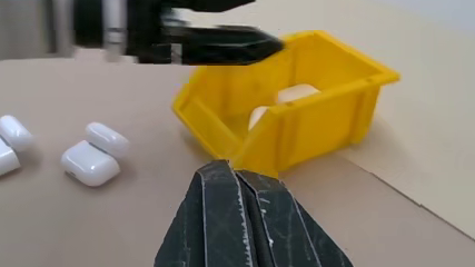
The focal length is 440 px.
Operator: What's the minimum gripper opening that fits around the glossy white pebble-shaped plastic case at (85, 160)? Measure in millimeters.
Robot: ~32mm
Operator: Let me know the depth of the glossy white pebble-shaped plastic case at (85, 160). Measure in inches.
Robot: ~14.8in
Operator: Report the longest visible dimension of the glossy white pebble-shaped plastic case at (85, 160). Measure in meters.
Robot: ~0.048m
